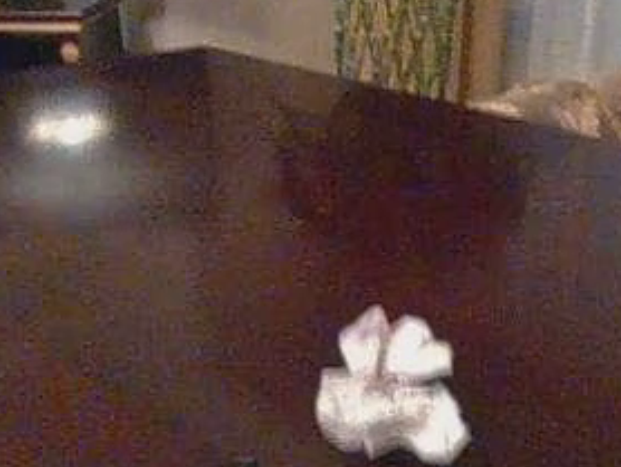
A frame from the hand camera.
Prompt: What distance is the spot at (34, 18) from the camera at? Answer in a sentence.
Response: The distance from the camera to the spot at (34, 18) is 239.5 centimetres.

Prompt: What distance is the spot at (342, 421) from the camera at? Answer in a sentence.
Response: The distance from the camera to the spot at (342, 421) is 24.5 centimetres.

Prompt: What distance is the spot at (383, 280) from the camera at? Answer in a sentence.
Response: The distance from the camera to the spot at (383, 280) is 36.6 centimetres.

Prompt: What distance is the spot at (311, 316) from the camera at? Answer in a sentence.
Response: The distance from the camera to the spot at (311, 316) is 33.9 centimetres.

